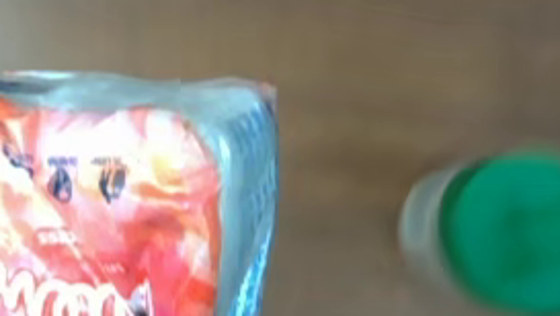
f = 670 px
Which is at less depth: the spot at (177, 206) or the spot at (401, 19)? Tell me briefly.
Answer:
It looks like the spot at (177, 206) is nearer.
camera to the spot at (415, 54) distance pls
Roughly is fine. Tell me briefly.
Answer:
About 0.38 m.
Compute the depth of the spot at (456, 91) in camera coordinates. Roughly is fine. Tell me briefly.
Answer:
It's 0.38 m away.
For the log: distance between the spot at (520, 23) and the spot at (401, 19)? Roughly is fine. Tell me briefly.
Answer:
0.06 m or so.
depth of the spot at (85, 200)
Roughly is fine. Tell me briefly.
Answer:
Roughly 0.09 m from the viewpoint.
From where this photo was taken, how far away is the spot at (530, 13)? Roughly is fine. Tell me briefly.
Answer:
Approximately 0.38 m.
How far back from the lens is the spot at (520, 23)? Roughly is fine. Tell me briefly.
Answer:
I'd say 0.38 m.
